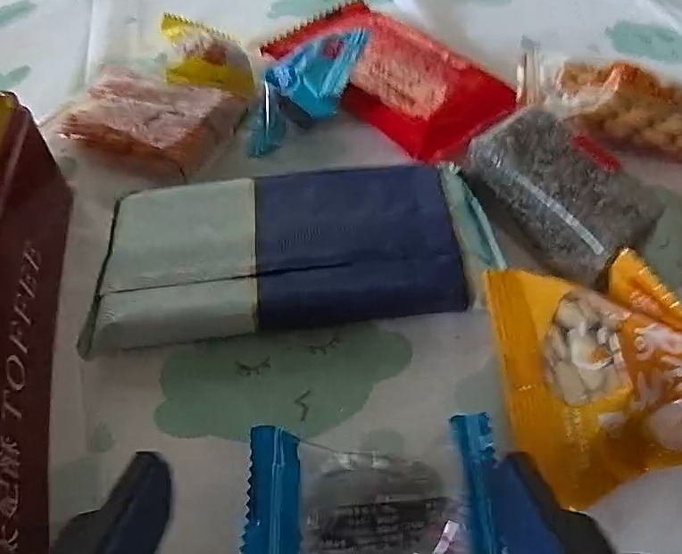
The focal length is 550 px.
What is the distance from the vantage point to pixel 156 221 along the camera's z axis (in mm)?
165

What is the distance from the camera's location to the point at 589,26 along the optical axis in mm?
262

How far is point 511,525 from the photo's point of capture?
0.099m

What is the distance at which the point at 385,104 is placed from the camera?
200 mm

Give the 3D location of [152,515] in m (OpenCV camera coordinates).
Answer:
(-0.037, 0.046, 0.096)

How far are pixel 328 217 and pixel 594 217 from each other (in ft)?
0.256

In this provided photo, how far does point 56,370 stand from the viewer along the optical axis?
15.4 cm

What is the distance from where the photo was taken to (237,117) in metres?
0.200

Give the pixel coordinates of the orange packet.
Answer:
[631,373]

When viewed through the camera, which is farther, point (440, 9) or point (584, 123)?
point (440, 9)

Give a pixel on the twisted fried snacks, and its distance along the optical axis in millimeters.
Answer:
(640,110), 186 millimeters

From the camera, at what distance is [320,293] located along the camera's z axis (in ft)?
0.490

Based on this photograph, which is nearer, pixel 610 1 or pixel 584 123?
pixel 584 123

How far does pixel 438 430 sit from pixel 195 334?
0.072 m

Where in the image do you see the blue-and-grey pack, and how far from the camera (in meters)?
(283, 257), 0.155 meters

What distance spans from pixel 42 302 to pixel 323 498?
0.109 meters

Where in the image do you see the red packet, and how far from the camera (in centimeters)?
(408, 83), 20.5 centimeters

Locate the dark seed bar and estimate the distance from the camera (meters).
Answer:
[560, 203], 0.149 meters

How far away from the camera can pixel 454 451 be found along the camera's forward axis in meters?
0.136

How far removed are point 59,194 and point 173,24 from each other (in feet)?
0.327

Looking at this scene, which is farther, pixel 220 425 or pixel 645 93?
pixel 645 93

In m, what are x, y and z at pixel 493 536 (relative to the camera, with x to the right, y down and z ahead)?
(0.034, 0.058, 0.110)
